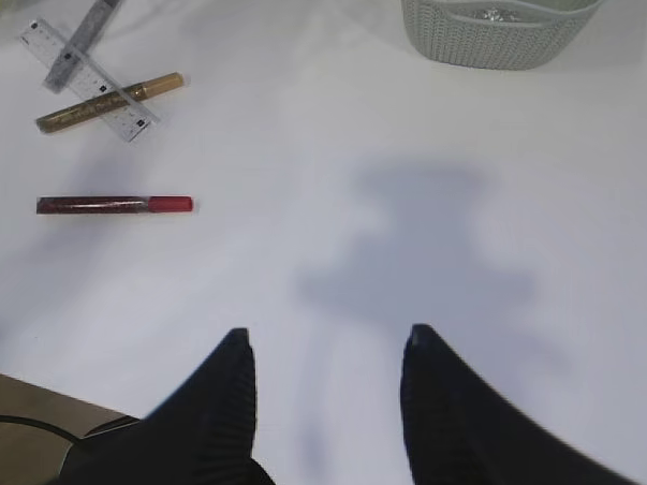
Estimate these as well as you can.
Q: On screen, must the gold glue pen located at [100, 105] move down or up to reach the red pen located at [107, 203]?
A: Down.
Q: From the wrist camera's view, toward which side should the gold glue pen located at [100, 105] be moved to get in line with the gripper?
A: Right.
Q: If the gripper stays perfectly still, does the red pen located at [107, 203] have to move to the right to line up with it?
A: Yes.
